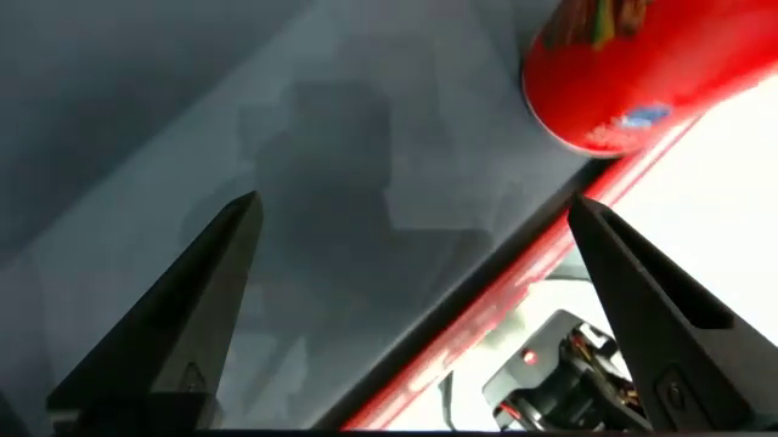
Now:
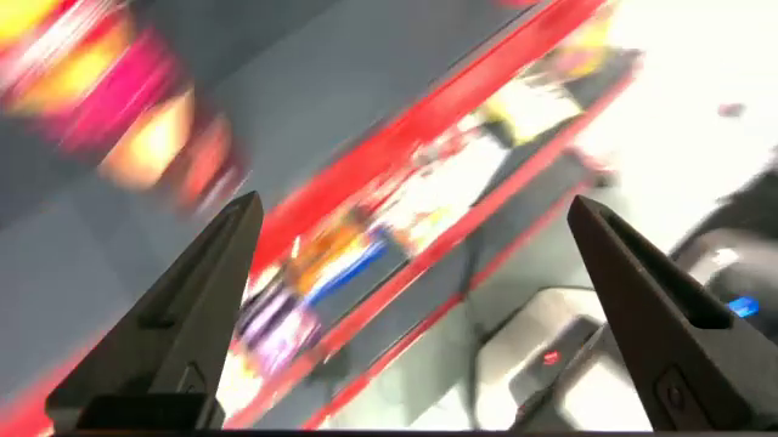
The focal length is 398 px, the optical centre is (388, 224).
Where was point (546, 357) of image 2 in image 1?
[522, 355]
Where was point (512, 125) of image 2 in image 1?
hidden
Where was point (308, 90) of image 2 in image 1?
hidden
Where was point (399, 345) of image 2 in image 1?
hidden
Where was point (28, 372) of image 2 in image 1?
out of view
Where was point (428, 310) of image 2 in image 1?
hidden
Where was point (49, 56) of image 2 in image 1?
out of view
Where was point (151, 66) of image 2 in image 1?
out of view
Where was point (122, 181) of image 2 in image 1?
out of view
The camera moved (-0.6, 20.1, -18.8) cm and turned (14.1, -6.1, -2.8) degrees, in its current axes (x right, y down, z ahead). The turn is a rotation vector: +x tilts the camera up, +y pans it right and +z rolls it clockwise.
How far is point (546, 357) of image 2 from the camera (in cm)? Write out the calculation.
In image 1: (522, 355)
Lens distortion: small
Corrected for the turn = (522, 355) rotated by (-14.1, 6.1, 2.8) degrees = (582, 495)
Disparity in y = 495 − 357 = 138 px
Pixels from centre = 495 − 224 = 271 px
Depth = (focal length × move down − pixels from centre × move ahead) ÷ disparity = (398 × 20.1 − 271 × (-18.8)) ÷ 138 = (7999.8 − (-5094.8)) ÷ 138 = 13094.6 ÷ 138 = 94.9 cm
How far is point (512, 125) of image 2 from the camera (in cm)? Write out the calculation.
In image 1: hidden, so can't triangulate
Estimated depth ≈ 79.4 cm
